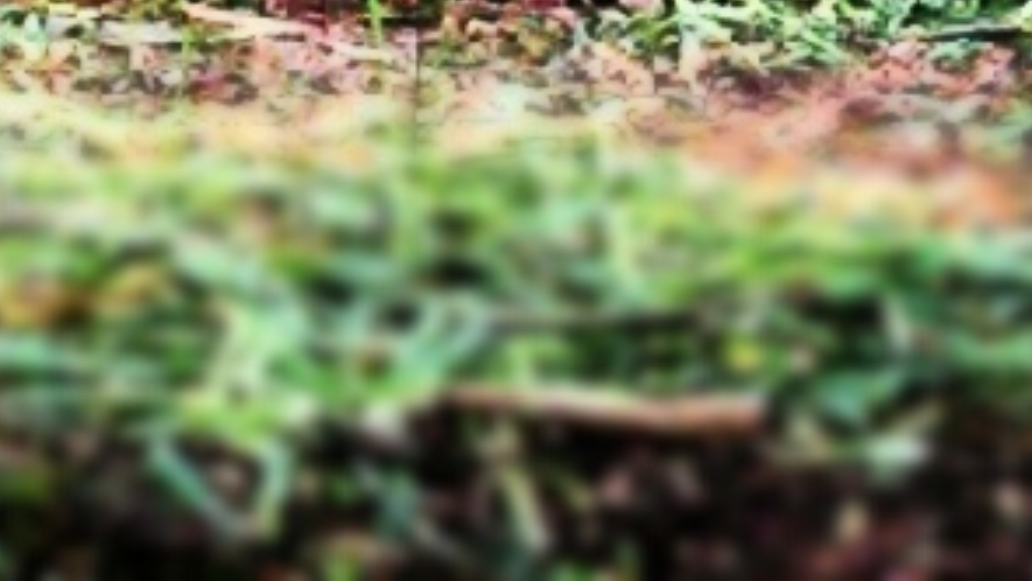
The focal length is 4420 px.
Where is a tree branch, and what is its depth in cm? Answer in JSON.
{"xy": [617, 411], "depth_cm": 365.1}
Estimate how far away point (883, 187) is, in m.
3.774
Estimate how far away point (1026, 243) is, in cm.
371.9
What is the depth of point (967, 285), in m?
3.694
